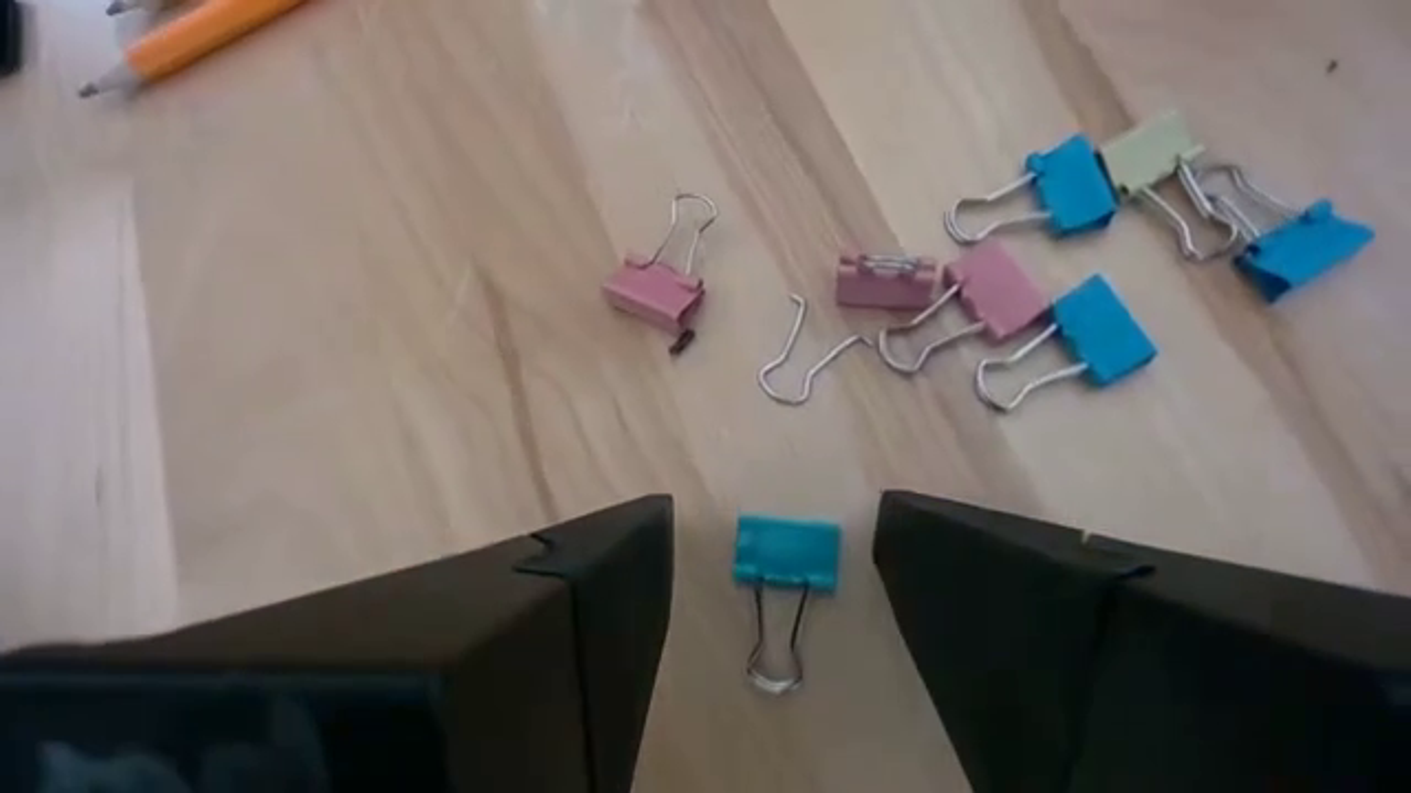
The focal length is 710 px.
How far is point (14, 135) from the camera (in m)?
0.154
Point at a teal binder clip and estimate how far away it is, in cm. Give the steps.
Position in the image: (785, 547)
Edge pixels: (774, 694), (790, 519)
Size in pixels = √((790 − 774)² + (694 − 519)²) = 176 px
Real size ≈ 2.6 cm
Depth = focal length × real size ÷ size in pixels = 710 × 2.6 ÷ 176 = 10.5 cm
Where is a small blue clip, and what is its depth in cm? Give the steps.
Position in the image: (1295, 252)
Edge pixels: (1250, 279), (1348, 221)
Size in pixels = √((1348 − 1250)² + (279 − 221)²) = 114 px
Real size ≈ 1.6 cm
Depth = focal length × real size ÷ size in pixels = 710 × 1.6 ÷ 114 = 10.0 cm
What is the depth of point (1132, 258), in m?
0.111
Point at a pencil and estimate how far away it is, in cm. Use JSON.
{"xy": [179, 51], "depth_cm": 15.2}
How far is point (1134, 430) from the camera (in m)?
0.106
